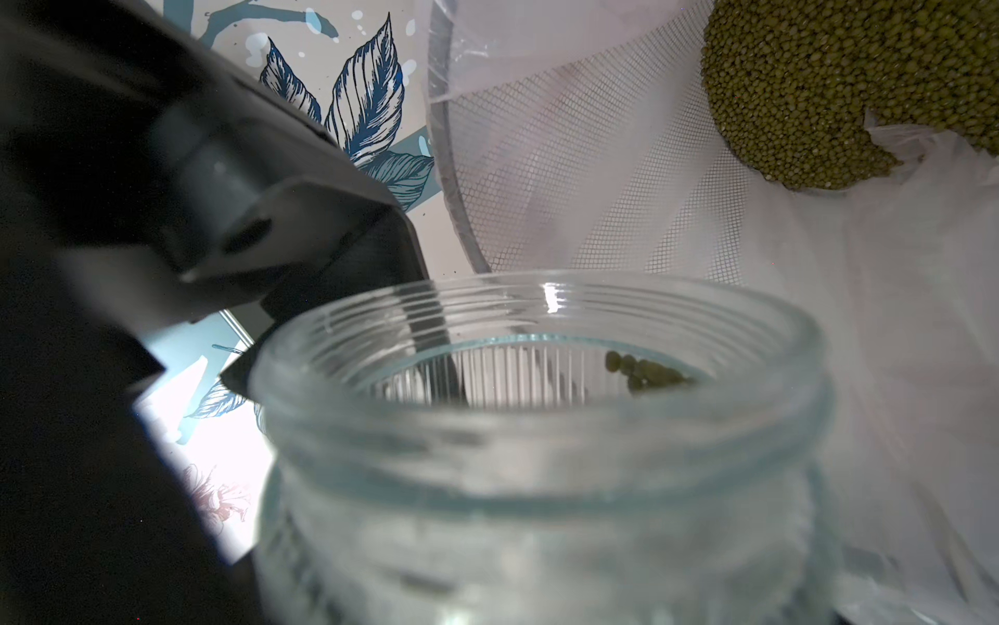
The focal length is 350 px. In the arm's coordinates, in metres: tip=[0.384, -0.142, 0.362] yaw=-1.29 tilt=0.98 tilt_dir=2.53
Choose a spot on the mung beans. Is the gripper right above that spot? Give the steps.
Mung beans: at (844, 82)
Spot straight below the gripper: (899, 79)
Offset right in the image ≈ -0.022 m
Offset up in the image ≈ -0.009 m
Image right, in the arm's axes = (cos(yaw), sin(yaw)) = (cos(-1.29), sin(-1.29)) = (0.277, -0.961)
Image up, in the arm's axes = (-sin(yaw), cos(yaw)) = (0.961, 0.277)
Move = offset right × image right + offset up × image up = -0.022 × (0.277, -0.961) + (-0.009) × (0.961, 0.277) = (-0.015, 0.019) m
New position = tip + move = (0.384, -0.142) + (-0.015, 0.019) = (0.369, -0.123) m
Length of the move = √((-0.015)² + 0.019²) = 0.024 m
Lined up (within 0.02 m)? 0.024 ≥ 0.02, so no
